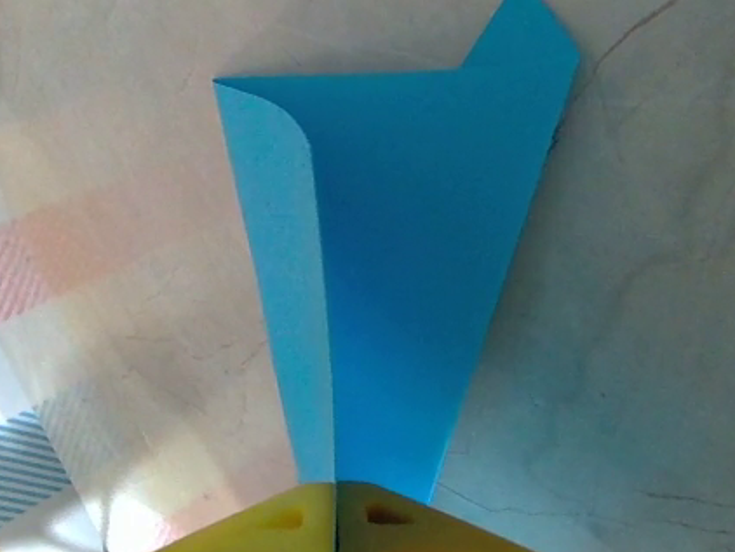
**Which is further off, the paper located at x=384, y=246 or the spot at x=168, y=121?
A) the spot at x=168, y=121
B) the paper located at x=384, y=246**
A

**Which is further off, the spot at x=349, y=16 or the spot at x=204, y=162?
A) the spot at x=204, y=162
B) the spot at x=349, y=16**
A

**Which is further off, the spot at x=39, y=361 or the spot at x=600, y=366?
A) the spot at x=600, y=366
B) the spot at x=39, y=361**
B

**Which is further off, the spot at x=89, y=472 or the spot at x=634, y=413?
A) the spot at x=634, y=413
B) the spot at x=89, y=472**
B

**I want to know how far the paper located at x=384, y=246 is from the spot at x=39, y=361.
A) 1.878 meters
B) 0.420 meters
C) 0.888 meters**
B

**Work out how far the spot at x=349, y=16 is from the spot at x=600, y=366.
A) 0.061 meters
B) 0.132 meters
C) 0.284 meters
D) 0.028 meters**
A

